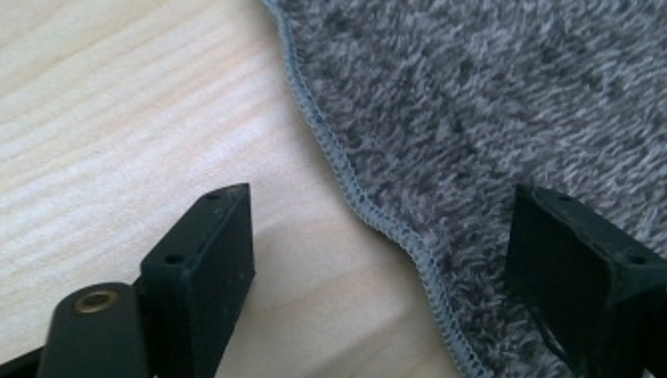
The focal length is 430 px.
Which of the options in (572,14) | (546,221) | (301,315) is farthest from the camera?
(572,14)

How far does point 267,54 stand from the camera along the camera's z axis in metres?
0.134

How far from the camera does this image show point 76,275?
0.362 ft

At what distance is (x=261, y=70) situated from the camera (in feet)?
0.433

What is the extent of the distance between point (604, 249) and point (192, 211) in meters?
0.071

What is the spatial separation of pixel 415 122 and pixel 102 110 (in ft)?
0.294

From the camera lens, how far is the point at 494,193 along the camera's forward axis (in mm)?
106

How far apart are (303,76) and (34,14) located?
0.290 feet

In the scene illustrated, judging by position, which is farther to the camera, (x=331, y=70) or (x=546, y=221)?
(x=331, y=70)

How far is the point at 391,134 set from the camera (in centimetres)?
12.0

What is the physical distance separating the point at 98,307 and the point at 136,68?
0.089 meters

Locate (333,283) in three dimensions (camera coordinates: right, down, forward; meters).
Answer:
(0.000, 0.024, 0.111)

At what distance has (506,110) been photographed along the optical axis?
0.123 meters

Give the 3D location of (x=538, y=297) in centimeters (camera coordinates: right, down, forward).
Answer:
(4.0, 2.1, 8.2)

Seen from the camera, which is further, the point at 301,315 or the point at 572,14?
the point at 572,14

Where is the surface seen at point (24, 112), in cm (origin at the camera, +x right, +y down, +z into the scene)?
(-8.8, -2.2, 12.5)

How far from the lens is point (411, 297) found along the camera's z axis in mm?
110

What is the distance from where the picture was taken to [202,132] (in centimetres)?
12.4

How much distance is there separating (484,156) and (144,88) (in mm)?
100

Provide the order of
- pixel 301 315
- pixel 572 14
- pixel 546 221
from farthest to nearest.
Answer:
pixel 572 14, pixel 301 315, pixel 546 221

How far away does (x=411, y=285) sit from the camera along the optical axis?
0.111 meters

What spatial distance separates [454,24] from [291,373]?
10.9 cm
